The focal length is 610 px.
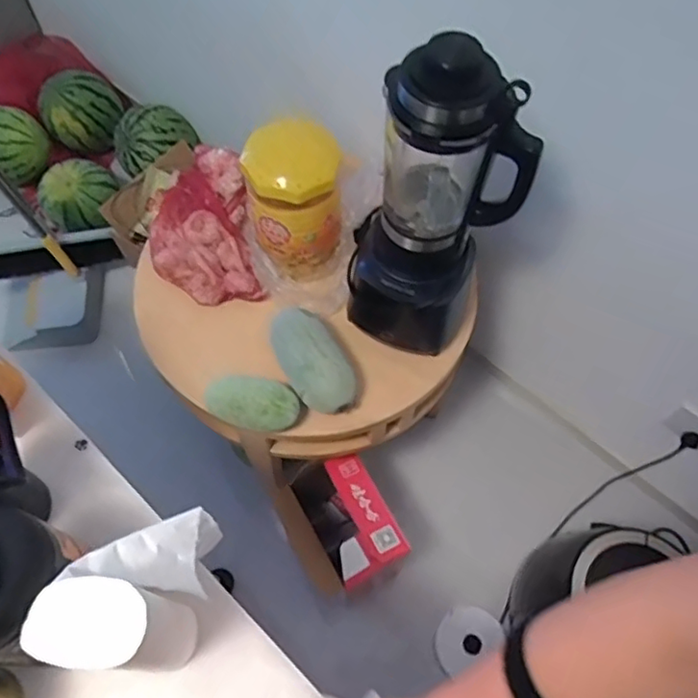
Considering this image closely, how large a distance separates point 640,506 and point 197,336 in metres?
1.047

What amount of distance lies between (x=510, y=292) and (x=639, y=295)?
25.5cm

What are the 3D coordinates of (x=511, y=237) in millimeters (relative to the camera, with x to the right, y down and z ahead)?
(312, -213, 1170)

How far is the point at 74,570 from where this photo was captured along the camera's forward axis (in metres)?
0.467

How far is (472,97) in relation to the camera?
0.627 meters

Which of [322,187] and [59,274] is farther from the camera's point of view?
[59,274]

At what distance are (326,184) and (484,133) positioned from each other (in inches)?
10.57

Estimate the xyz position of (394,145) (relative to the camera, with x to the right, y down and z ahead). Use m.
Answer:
(0.053, -0.236, 0.707)

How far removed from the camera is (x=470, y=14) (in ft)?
2.854

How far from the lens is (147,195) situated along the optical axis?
138.8 cm

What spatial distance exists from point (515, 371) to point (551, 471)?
249 mm

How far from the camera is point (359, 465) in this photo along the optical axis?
1.100 m

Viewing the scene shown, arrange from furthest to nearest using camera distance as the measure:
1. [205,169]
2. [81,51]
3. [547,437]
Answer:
[81,51] → [547,437] → [205,169]

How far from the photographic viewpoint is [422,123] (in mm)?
641

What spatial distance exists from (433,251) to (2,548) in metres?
0.601

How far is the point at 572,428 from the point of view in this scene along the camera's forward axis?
1.442m

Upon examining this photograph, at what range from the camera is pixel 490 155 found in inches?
27.41

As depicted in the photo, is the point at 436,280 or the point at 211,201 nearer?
the point at 436,280

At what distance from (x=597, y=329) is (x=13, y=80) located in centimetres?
158.5

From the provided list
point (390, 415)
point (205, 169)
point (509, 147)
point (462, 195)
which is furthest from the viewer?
point (205, 169)

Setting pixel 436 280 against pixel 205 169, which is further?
pixel 205 169

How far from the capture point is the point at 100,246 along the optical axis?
1.436 meters

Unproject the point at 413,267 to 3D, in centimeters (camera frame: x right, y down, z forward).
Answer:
(9.0, -11.3, 84.9)
